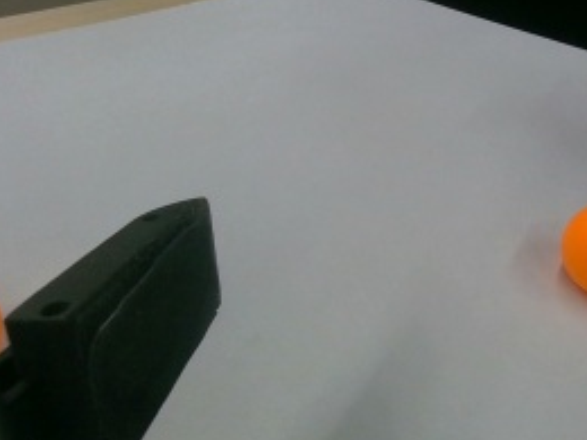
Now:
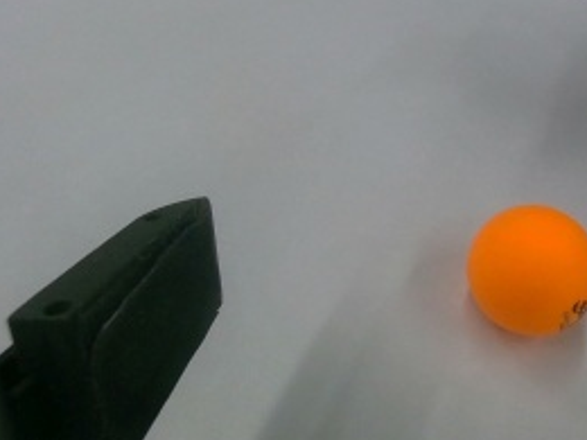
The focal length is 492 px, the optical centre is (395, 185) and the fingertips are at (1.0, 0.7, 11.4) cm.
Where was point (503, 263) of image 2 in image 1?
out of view
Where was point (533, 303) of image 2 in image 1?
out of view
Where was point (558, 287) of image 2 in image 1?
out of view
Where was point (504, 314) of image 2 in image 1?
out of view
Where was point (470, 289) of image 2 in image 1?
[563, 263]
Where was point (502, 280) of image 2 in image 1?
out of view
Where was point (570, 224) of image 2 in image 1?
out of view
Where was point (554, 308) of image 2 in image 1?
out of view
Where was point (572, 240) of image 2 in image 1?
out of view
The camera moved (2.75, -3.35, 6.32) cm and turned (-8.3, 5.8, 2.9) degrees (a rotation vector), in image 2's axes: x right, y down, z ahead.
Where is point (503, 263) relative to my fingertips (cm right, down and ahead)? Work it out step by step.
In image 1: out of view, so can't triangulate
Depth: about 14.0 cm
Right of the camera = (x - centre x) * depth / focal length = (503 - 395) * 14.0 / 492 = 3.1 cm
Down from the camera = (y - centre y) * depth / focal length = (263 - 185) * 14.0 / 492 = 2.2 cm
From the fingertips = (right, down, depth) - fingertips = (3.1, 2.2, 14.0) - (1.0, 0.7, 11.4) = (2.1, 1.5, 2.6) cm
Between the fingers? no
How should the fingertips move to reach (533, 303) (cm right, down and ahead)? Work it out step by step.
In image 1: out of view, so can't triangulate
Depth: about 13.8 cm
Right of the camera = (x - centre x) * depth / focal length = (533 - 395) * 13.8 / 492 = 3.9 cm
Down from the camera = (y - centre y) * depth / focal length = (303 - 185) * 13.8 / 492 = 3.3 cm
From the fingertips = (right, down, depth) - fingertips = (3.9, 3.3, 13.8) - (1.0, 0.7, 11.4) = (2.9, 2.6, 2.4) cm
Between the fingers? no
